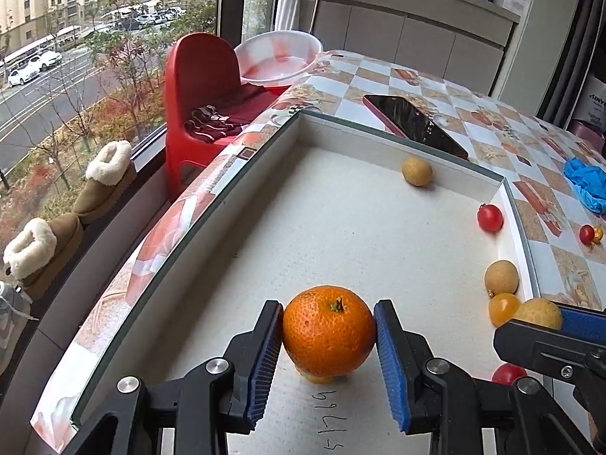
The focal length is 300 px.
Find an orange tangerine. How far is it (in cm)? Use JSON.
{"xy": [329, 330], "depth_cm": 10.1}
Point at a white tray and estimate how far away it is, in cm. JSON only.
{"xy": [307, 130], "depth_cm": 27.5}
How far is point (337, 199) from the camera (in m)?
0.236
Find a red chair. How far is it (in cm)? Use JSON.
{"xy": [201, 90], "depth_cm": 77.6}
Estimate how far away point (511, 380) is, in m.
0.132
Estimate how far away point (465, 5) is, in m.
1.133
